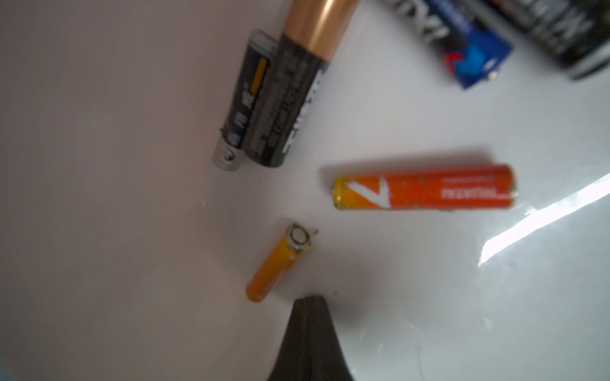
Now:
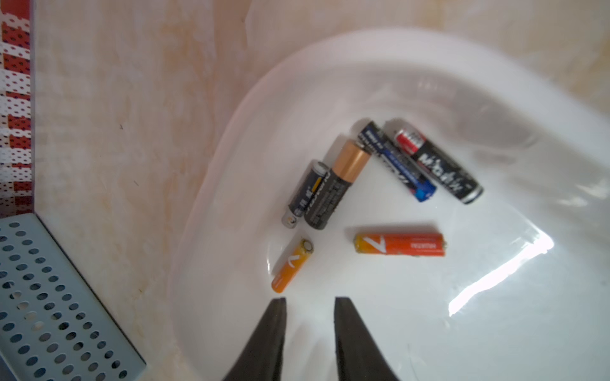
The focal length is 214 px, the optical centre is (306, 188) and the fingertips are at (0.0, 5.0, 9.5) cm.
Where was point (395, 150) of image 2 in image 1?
out of view
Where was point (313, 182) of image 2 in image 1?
[252, 73]
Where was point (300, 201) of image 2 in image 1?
[235, 117]
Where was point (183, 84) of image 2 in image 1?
out of view
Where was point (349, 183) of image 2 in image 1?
[319, 60]
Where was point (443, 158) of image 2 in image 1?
out of view
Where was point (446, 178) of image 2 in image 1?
[549, 9]
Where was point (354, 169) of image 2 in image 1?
[327, 21]
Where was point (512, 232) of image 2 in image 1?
out of view
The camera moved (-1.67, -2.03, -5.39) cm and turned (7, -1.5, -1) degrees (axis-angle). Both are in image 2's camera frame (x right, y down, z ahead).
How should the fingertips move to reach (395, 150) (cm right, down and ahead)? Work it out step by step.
Match in image 1: out of view, so can't triangulate
Depth ≈ 9.6 cm
Right of the camera = (x - centre x) · depth / focal length = (395 - 306) · 9.6 / 214 = 4.0 cm
Down from the camera = (y - centre y) · depth / focal length = (150 - 188) · 9.6 / 214 = -1.7 cm
Offset = (right, down, depth) - fingertips = (4.0, -1.7, 9.6) - (0.0, 5.0, 9.5) = (4.0, -6.7, 0.1) cm
If I closed now, would that point be between the fingertips? no
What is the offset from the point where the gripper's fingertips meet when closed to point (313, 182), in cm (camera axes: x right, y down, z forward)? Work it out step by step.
Match in image 1: (252, 73)
Lens distortion: small
Without the rotation = (252, 73) rotated by (-7, 1.5, 1) degrees = (262, 105)
Shift in y = 105 - 182 = -77 px
Pixels from centre = 105 - 188 = -83 px
Depth = (focal length · move down - pixels from centre · move ahead) / shift = (214 · (-2.03) - (-83) · (-5.39)) / (-77) = (-434.42 - 447.37) / (-77) = -881.79 / (-77) = 11.5 cm
Right of the camera = (x - centre x) · depth / focal length = (313 - 306) · 11.5 / 214 = 0.4 cm
Down from the camera = (y - centre y) · depth / focal length = (182 - 188) · 11.5 / 214 = -0.3 cm
Offset = (right, down, depth) - fingertips = (0.4, -0.3, 11.5) - (0.0, 5.0, 9.5) = (0.4, -5.3, 2.0) cm
If I closed now, would that point be between the fingertips? no
